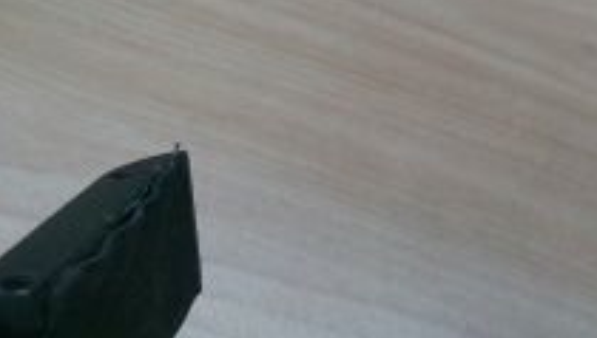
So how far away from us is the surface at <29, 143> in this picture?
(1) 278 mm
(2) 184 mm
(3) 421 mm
(2)
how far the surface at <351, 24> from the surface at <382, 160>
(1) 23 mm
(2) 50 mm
(2)
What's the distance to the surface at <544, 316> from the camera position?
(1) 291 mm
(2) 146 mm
(2)
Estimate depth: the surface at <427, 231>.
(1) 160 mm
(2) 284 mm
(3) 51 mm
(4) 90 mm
(1)
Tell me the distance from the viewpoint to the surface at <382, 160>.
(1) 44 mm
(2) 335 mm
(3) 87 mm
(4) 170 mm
(4)
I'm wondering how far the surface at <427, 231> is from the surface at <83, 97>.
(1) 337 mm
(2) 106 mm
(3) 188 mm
(2)
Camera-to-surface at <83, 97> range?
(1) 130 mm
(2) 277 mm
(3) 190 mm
(3)
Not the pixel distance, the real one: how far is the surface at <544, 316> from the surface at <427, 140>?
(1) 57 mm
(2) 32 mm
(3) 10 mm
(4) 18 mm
(1)
